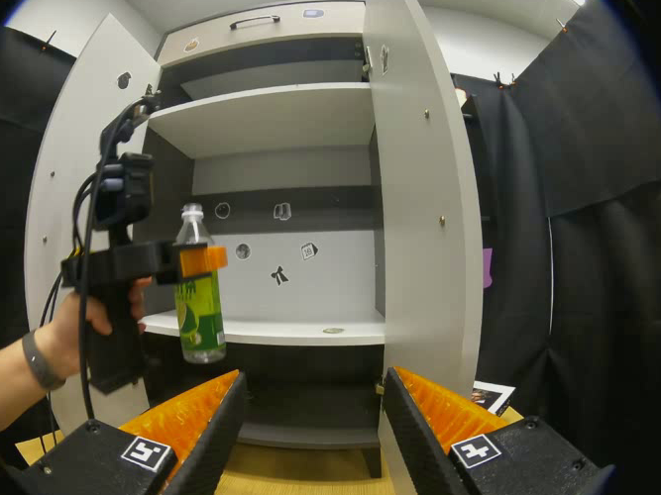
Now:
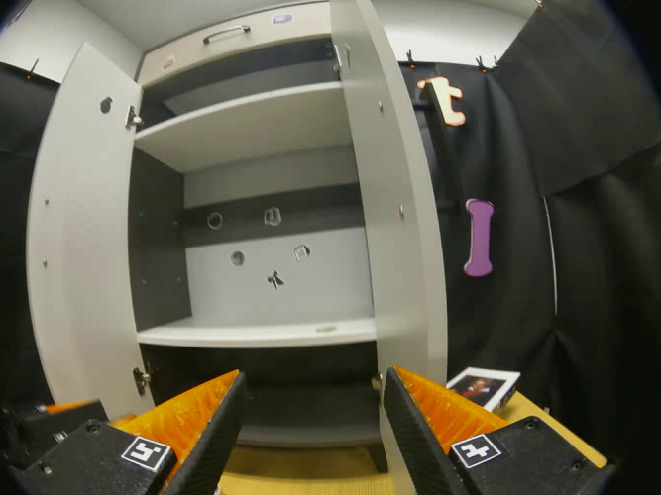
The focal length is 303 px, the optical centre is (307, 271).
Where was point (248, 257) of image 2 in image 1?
[253, 251]
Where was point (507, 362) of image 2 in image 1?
[500, 377]
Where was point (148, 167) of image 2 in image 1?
[159, 150]
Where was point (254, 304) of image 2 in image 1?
[256, 299]
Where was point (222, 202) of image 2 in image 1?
[232, 192]
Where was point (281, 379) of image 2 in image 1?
[276, 378]
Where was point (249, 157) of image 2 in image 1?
[264, 150]
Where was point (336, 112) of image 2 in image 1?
[359, 112]
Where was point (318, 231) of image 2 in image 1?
[327, 230]
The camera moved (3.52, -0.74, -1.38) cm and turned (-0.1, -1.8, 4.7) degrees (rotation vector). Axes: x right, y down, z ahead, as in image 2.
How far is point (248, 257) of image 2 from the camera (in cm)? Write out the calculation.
Same point in image 1: (253, 251)
Lens distortion: small
Corrected for the turn = (253, 251) rotated by (0.1, 1.8, -4.7) degrees = (261, 255)
Shift in x = 261 - 248 = 13 px
Pixels from centre = 261 - 307 = -46 px
Depth = (focal length · move right - pixels from centre · move ahead) / shift = (303 · 3.52 - (-46) · (-1.38)) / 13 = (1066.56 - 63.48) / 13 = 1003.08 / 13 = 77.2 cm
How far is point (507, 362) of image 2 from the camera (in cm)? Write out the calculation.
Same point in image 1: (500, 377)
Lens distortion: too large to triangulate
Depth by eye ≈ 86.4 cm
